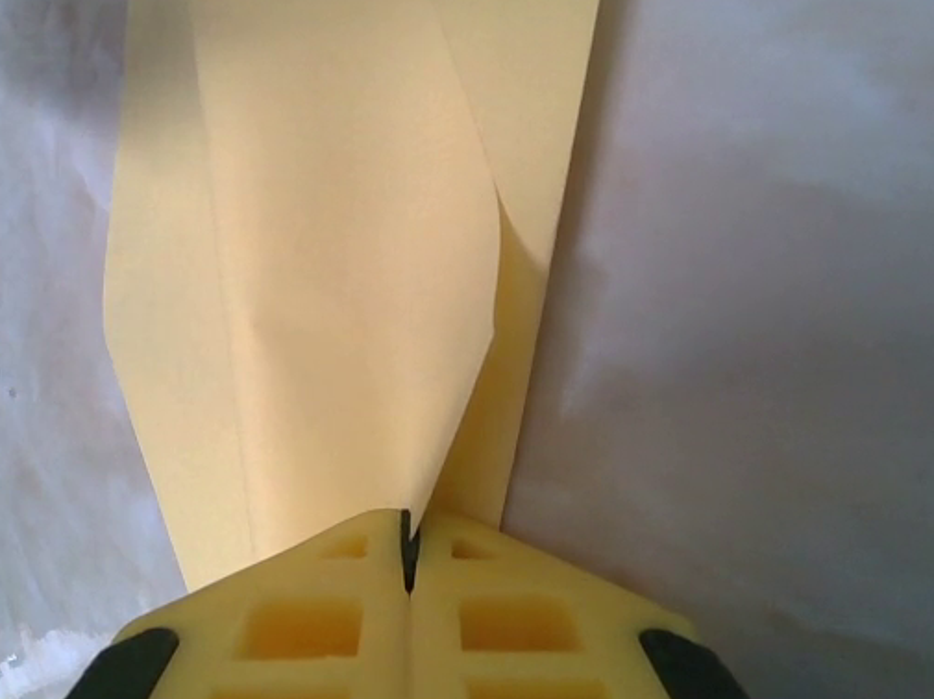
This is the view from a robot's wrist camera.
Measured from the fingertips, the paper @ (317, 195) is 2 in away.
